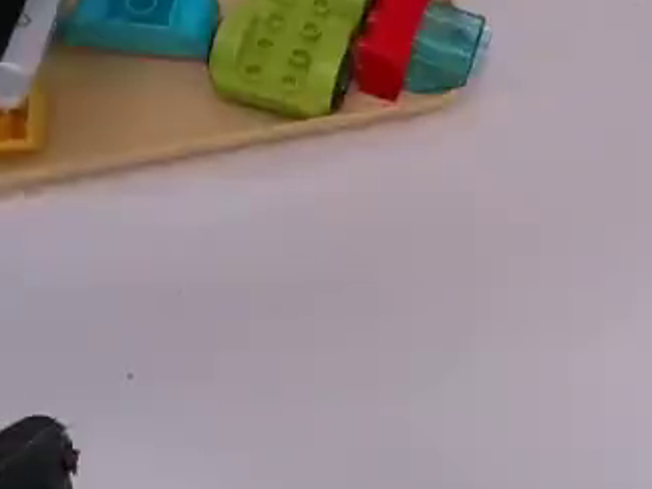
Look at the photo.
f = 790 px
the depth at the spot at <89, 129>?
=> roughly 14.1 inches
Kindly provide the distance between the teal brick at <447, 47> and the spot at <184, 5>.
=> roughly 4.8 inches
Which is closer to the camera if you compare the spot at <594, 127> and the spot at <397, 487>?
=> the spot at <397, 487>
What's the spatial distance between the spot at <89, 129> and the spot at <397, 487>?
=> roughly 7.8 inches
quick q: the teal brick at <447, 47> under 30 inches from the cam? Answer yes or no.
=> yes
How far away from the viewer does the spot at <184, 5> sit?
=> roughly 14.3 inches
